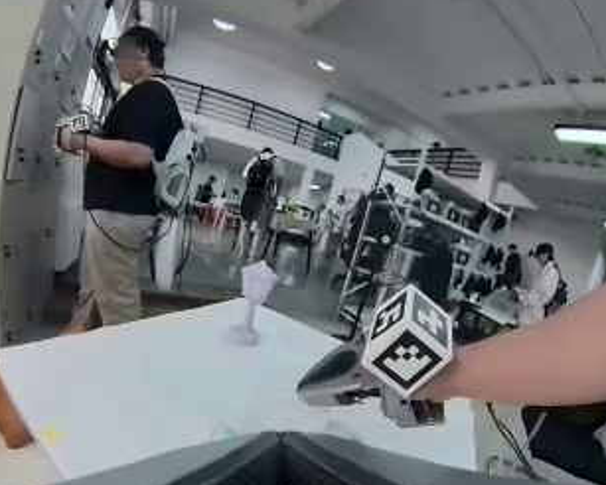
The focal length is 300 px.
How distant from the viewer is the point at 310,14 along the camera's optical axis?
2.32 metres

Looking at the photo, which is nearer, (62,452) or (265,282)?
(62,452)

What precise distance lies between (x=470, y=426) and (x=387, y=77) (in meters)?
3.50

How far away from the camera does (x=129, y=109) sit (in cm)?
105.3

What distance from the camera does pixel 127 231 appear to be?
118.9cm

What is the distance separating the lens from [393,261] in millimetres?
3225

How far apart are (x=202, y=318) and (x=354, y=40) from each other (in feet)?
10.34

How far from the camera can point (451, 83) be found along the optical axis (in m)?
3.07

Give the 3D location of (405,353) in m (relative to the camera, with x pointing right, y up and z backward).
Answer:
(0.101, -0.105, -0.269)

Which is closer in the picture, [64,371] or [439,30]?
[64,371]

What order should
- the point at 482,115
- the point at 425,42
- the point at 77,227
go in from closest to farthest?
the point at 77,227
the point at 425,42
the point at 482,115

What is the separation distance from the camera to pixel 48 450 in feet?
0.70

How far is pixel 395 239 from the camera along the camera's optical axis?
3.01 meters

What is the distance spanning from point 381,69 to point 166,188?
2.88m

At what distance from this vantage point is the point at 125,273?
125.4cm

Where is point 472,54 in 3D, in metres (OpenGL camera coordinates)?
(1.583, 1.785, -2.434)

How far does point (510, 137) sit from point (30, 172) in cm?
489.1

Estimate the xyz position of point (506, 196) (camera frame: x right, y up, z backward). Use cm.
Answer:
(337.3, 84.5, -454.6)

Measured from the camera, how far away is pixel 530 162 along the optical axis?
12.831 ft

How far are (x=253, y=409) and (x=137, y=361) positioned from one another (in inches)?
8.76

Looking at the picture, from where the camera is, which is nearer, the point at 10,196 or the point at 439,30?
the point at 10,196

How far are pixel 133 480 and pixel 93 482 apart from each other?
0.037ft

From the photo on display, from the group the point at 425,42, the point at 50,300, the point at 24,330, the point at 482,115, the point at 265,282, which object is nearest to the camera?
the point at 265,282
